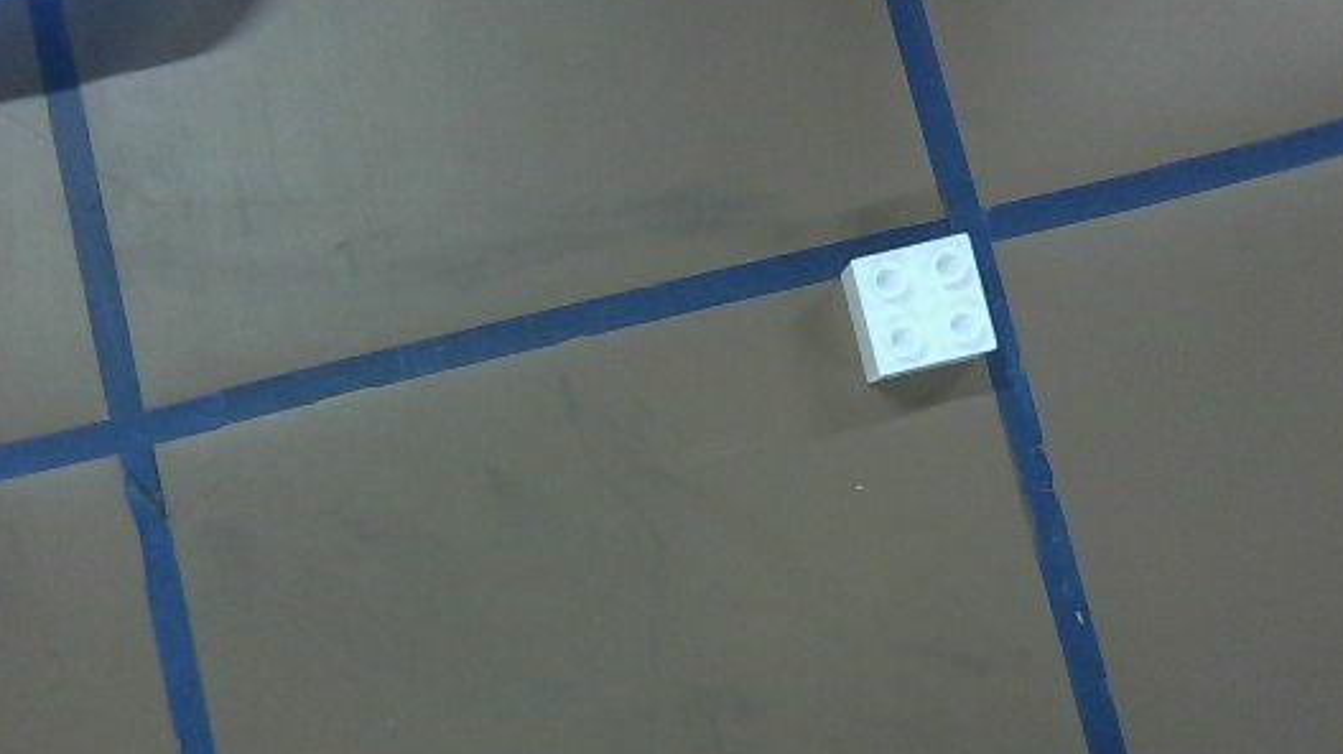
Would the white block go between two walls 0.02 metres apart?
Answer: no
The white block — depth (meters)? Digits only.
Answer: 0.307
